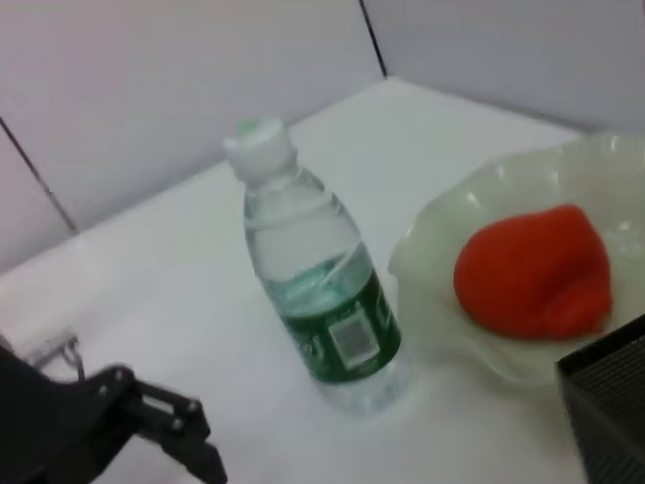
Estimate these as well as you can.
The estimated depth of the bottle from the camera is 364 millimetres.
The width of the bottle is 57 millimetres.
